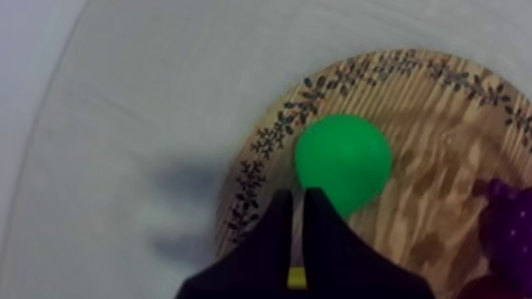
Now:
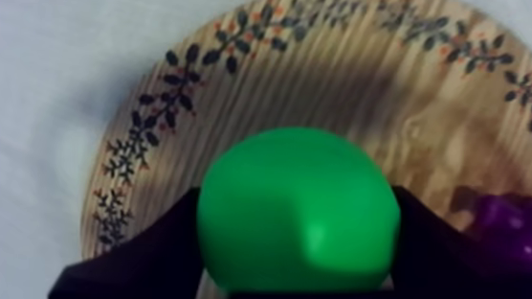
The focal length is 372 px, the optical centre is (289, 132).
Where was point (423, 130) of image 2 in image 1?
[453, 140]
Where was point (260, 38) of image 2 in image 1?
[361, 77]
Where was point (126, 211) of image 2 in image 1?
[262, 176]
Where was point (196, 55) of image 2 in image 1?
[323, 82]
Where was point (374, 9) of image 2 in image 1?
[426, 65]
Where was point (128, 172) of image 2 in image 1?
[269, 150]
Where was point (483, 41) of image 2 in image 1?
[490, 87]
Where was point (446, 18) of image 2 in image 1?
[467, 73]
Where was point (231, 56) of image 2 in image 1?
[343, 85]
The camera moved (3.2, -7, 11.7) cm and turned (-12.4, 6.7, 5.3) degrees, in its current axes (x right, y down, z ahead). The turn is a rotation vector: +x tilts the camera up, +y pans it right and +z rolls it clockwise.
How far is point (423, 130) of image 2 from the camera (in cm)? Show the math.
Same point in image 1: (453, 140)
Lens distortion: too large to triangulate
Depth ≈ 19.1 cm
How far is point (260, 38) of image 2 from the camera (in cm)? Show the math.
Same point in image 1: (361, 77)
Lens distortion: small
Without the rotation = (361, 77) rotated by (12.4, -6.7, -5.3) degrees = (310, -13)
Shift in y = -13 - 38 = -51 px
Pixels from centre = -13 - 132 = -145 px
Depth = (focal length · move down - pixels from centre · move ahead) / shift = (372 · (-7) - (-145) · 11.7) / (-51) = (-2604 - (-1696.5)) / (-51) = -907.5 / (-51) = 17.8 cm
